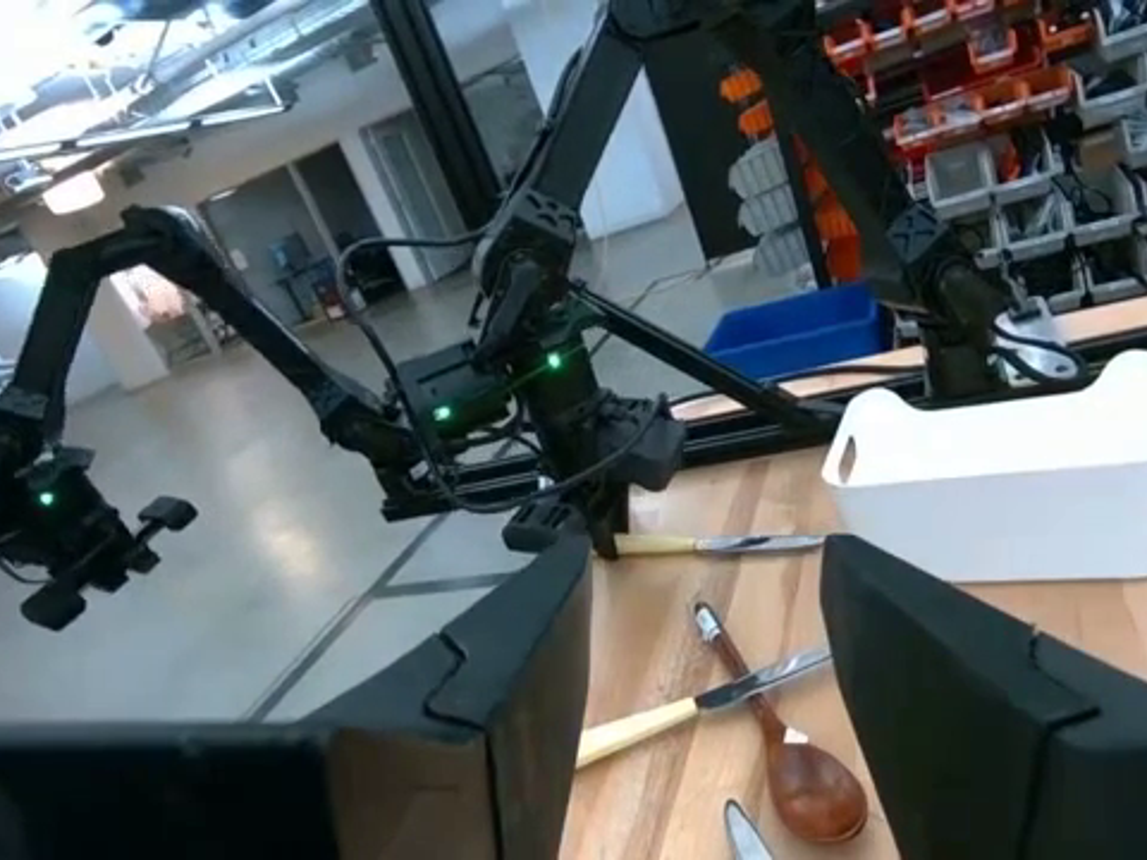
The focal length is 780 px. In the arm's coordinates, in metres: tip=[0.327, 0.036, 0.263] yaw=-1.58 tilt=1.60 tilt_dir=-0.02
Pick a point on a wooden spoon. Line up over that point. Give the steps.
Wooden spoon: pixel (813, 787)
Where the gripper would land: below the image
Error right in the image ≈ -0.003 m
Error up in the image ≈ 0.193 m
Image right, in the arm's axes = (cos(yaw), sin(yaw)) = (cos(-1.58), sin(-1.58)) = (-0.009, -1.000)
Image up, in the arm's axes = (-sin(yaw), cos(yaw)) = (1.000, -0.009)
Move = error right * image right + error up * image up = -0.003 * (-0.009, -1.000) + 0.193 * (1.000, -0.009) = (0.193, 0.001) m
New position = tip + move = (0.327, 0.036) + (0.193, 0.001) = (0.520, 0.037) m
Distance to move = sqrt(0.193^2 + 0.001^2) = 0.193 m
Lined up before moving (within 0.02 m)? 0.193 >= 0.02, so no
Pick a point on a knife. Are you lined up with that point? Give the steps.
Knife: pixel (608, 739)
Where the gripper would land: below the image
Error right in the image ≈ -0.110 m
Error up in the image ≈ 0.274 m
Image right, in the arm's axes = (cos(yaw), sin(yaw)) = (cos(-1.58), sin(-1.58)) = (-0.009, -1.000)
Image up, in the arm's axes = (-sin(yaw), cos(yaw)) = (1.000, -0.009)
Move = error right * image right + error up * image up = -0.110 * (-0.009, -1.000) + 0.274 * (1.000, -0.009) = (0.275, 0.108) m
New position = tip + move = (0.327, 0.036) + (0.275, 0.108) = (0.602, 0.144) m
Distance to move = sqrt(0.275^2 + 0.108^2) = 0.295 m
Lined up (within 0.02 m)? 0.295 >= 0.02, so no
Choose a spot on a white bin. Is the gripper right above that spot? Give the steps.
White bin: pixel (1016, 490)
Where the gripper would land: below the image
Error right in the image ≈ 0.152 m
Error up in the image ≈ 0.297 m
Image right, in the arm's axes = (cos(yaw), sin(yaw)) = (cos(-1.58), sin(-1.58)) = (-0.009, -1.000)
Image up, in the arm's axes = (-sin(yaw), cos(yaw)) = (1.000, -0.009)
Move = error right * image right + error up * image up = 0.152 * (-0.009, -1.000) + 0.297 * (1.000, -0.009) = (0.296, -0.155) m
New position = tip + move = (0.327, 0.036) + (0.296, -0.155) = (0.623, -0.119) m
Distance to move = sqrt(0.296^2 + (-0.155)^2) = 0.334 m
Lined up (within 0.02 m)? 0.334 >= 0.02, so no
